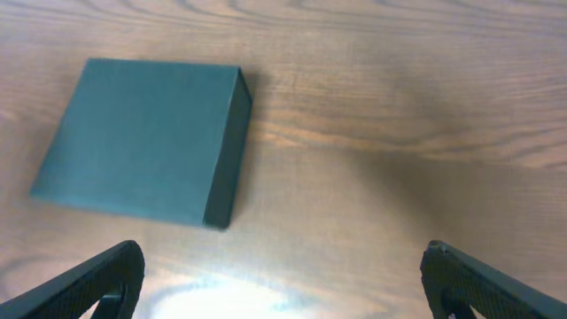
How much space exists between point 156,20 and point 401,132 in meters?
0.430

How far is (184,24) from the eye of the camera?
47.0 cm

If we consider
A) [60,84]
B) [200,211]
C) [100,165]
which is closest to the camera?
[200,211]

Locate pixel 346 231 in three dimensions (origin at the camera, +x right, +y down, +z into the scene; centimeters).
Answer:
(7.7, 8.6, 33.7)

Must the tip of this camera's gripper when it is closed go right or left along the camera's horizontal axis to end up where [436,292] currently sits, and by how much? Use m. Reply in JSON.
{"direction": "right", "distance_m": 0.048}

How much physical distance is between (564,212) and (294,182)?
0.997 ft

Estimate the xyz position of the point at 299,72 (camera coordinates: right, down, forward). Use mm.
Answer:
(26, -124, 416)

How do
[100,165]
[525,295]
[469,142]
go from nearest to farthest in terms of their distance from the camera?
1. [525,295]
2. [100,165]
3. [469,142]

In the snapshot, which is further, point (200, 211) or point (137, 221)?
point (137, 221)

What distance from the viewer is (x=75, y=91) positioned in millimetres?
346

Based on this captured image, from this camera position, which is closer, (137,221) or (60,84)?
(137,221)

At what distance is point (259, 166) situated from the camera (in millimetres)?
376

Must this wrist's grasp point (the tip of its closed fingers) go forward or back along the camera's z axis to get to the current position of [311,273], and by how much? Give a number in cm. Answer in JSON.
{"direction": "forward", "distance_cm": 23.2}

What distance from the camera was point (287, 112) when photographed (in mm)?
397

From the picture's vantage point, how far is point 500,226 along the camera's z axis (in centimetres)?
32.0

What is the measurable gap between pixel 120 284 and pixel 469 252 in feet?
1.154

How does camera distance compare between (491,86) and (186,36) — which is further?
(186,36)

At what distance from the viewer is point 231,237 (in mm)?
350

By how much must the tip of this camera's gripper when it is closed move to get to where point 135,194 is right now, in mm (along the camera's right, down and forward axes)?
(-148, 2, 199)

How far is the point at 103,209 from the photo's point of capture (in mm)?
296

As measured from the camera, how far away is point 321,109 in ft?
1.288

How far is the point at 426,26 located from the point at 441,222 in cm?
28.3

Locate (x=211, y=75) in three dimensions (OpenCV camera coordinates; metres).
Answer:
(-0.080, -0.095, 0.330)

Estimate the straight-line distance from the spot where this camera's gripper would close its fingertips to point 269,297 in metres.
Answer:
0.260

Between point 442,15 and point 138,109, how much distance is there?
0.440m

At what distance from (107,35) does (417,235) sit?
56.0cm

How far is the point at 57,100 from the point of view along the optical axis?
448mm
